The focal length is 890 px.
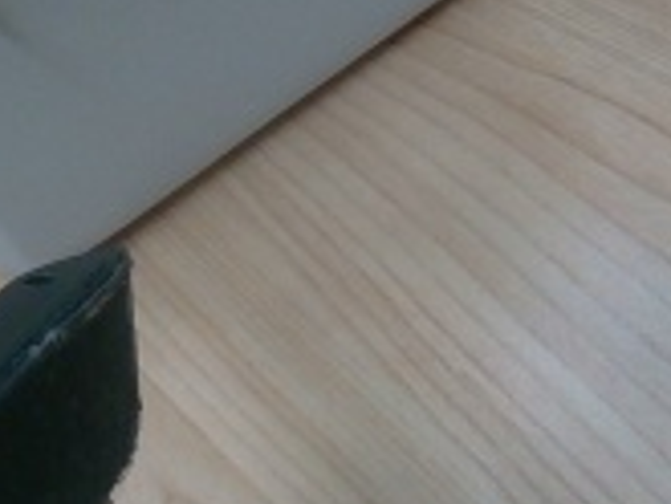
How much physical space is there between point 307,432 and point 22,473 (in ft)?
0.31

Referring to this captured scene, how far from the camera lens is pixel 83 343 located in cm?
8.7

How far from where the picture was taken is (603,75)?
0.20 metres

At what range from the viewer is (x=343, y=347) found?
0.17 m

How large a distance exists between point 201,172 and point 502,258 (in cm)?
7.5

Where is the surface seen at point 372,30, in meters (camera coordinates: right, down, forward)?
(0.009, -0.055, 0.219)

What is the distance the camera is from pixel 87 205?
0.19 meters

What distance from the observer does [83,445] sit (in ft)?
0.29

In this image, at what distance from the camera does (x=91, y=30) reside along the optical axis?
0.562 feet

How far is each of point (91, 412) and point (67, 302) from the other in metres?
0.01

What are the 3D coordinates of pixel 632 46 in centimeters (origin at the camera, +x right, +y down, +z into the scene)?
(7.1, -4.9, 20.7)

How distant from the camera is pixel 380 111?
214mm

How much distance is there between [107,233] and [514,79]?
0.332 feet

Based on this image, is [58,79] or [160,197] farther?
[160,197]

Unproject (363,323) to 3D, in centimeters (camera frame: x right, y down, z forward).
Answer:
(0.6, 1.4, 17.7)

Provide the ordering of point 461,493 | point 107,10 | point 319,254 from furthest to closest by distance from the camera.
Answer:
point 319,254 → point 107,10 → point 461,493

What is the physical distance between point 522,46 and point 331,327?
9.0 centimetres

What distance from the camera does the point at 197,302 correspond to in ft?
0.63

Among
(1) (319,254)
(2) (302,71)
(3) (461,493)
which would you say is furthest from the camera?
(2) (302,71)

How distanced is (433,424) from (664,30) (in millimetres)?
115

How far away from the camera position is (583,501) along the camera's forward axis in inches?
5.65

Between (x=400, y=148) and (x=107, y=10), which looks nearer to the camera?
(x=107, y=10)

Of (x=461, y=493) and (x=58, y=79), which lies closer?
(x=461, y=493)
